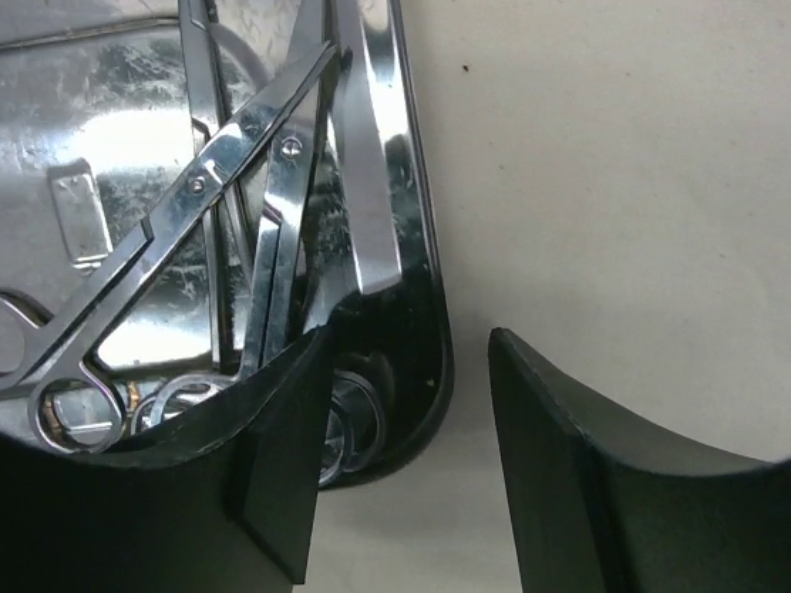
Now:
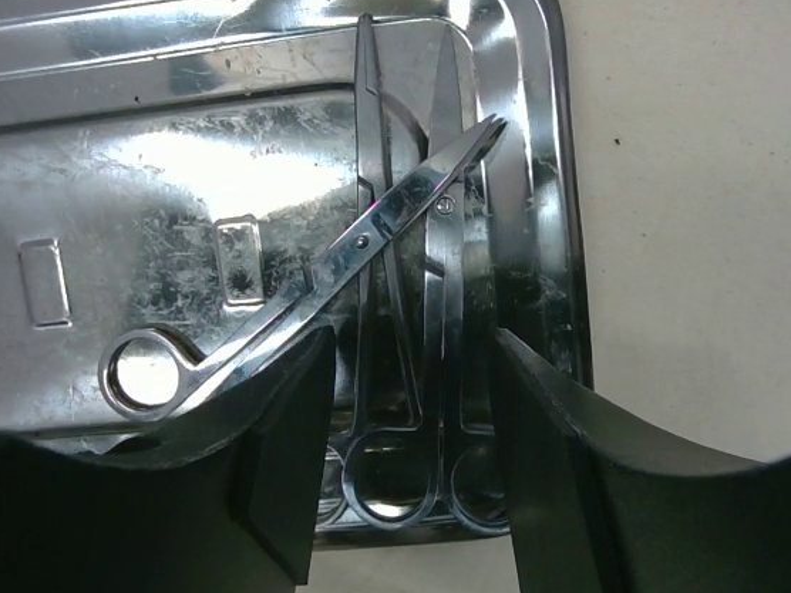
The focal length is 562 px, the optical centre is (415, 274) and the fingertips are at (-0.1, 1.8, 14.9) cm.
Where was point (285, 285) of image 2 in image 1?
[127, 237]
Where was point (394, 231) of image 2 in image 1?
[230, 173]
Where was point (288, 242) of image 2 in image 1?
[128, 193]
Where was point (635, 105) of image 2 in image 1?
[482, 29]
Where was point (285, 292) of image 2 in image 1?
[126, 244]
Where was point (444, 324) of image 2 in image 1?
[276, 274]
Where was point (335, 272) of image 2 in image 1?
[173, 220]
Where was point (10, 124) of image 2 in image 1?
out of view
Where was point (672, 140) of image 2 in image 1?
[523, 64]
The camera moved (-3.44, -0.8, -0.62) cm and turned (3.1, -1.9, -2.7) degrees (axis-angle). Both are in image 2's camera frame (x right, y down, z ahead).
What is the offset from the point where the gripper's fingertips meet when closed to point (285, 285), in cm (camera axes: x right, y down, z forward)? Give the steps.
Match in image 1: (127, 237)
Lens distortion: small
With the camera's turn undone = (127, 237) rotated by (-3.1, 1.9, 2.7) degrees = (152, 255)
Disparity in x = 152 − 285 = -133 px
Pixels from centre = 152 − 415 = -263 px
Depth = (focal length × move right − pixels from centre × move ahead) / disparity = (562 × (-3.44) − (-263) × (-0.62)) / (-133) = (-1933.28 − 163.06) / (-133) = -2096.34 / (-133) = 15.8 cm
Right of the camera = (x − centre x) × depth / focal length = (285 − 415) × 15.8 / 562 = -3.7 cm
Down from the camera = (y − centre y) × depth / focal length = (285 − 274) × 15.8 / 562 = 0.3 cm
From the fingertips = (right, down, depth) − fingertips = (-3.7, 0.3, 15.8) − (-0.1, 1.8, 14.9) = (-3.6, -1.5, 0.9) cm
Would the fingertips close on that exact spot? no
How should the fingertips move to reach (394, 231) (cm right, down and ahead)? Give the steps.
Match in image 1: (230, 173)
Lens distortion: small
With the camera's turn undone = (230, 173) rotated by (-3.1, 1.9, 2.7) degrees = (256, 197)
Disparity in x = 256 − 394 = -138 px
Pixels from centre = 256 − 415 = -159 px
Depth = (focal length × move right − pixels from centre × move ahead) / disparity = (562 × (-3.44) − (-159) × (-0.62)) / (-138) = (-1933.28 − 98.58) / (-138) = -2031.86 / (-138) = 14.7 cm
Right of the camera = (x − centre x) × depth / focal length = (394 − 415) × 14.7 / 562 = -0.5 cm
Down from the camera = (y − centre y) × depth / focal length = (231 − 274) × 14.7 / 562 = -1.1 cm
From the fingertips = (right, down, depth) − fingertips = (-0.5, -1.1, 14.7) − (-0.1, 1.8, 14.9) = (-0.4, -2.9, -0.2) cm
Would the fingertips close on that exact spot? no
